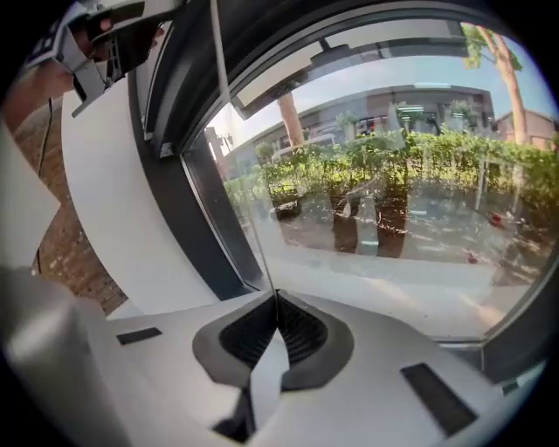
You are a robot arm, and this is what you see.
Prompt: Which is further off, the spot at (192, 179) or the spot at (270, 293)? Answer in a sentence.
Response: The spot at (192, 179) is the farther one.

Prompt: From where this photo was taken, how far away is the spot at (284, 335) in inches? Tell me briefly.
Response: Approximately 3.6 inches.

Prompt: Looking at this photo, what's the depth of the spot at (224, 292) in inches? Tell me briefly.
Response: Estimated at 19.0 inches.

